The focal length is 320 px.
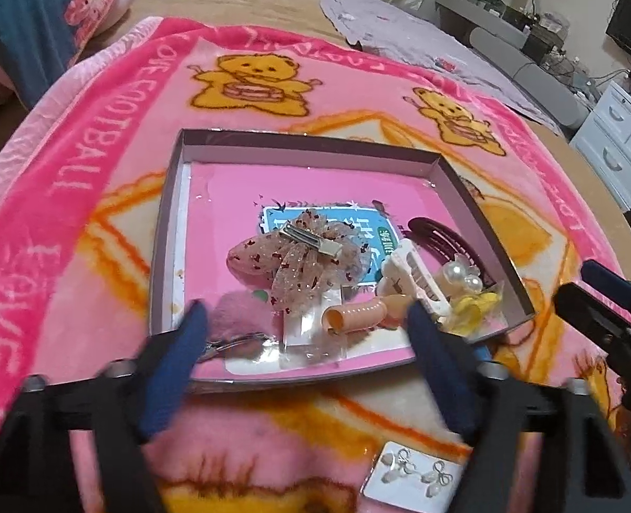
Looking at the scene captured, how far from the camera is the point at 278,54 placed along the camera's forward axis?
495 mm

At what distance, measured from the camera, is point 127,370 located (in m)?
0.070

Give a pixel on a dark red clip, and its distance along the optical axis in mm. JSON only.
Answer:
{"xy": [443, 239], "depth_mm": 292}

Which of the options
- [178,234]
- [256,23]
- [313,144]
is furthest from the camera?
[256,23]

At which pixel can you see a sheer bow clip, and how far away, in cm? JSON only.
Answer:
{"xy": [306, 258], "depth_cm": 21.2}

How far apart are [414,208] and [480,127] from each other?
0.367 meters

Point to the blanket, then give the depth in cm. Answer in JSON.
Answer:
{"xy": [43, 216], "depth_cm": 21.5}

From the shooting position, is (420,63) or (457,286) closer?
(457,286)

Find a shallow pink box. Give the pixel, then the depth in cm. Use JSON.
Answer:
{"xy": [180, 205], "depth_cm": 26.1}

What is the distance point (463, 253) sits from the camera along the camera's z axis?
278 mm

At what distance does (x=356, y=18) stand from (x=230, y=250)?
1040 mm

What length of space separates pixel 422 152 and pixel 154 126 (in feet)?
1.035

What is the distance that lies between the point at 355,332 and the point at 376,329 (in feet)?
0.060

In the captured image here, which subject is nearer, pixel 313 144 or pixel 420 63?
pixel 313 144

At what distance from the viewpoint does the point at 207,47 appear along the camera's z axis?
0.459 m

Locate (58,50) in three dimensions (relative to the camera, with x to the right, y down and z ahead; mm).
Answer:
(-327, -251, 246)

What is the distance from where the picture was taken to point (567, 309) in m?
0.123

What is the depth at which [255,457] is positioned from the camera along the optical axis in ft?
0.545

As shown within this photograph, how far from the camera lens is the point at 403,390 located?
21.6cm

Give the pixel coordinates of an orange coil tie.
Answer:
(356, 316)

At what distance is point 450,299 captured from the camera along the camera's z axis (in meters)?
0.243

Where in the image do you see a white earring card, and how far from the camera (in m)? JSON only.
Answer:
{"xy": [416, 476], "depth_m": 0.164}

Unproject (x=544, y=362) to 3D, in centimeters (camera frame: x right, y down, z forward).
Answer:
(23.5, 11.6, 26.0)
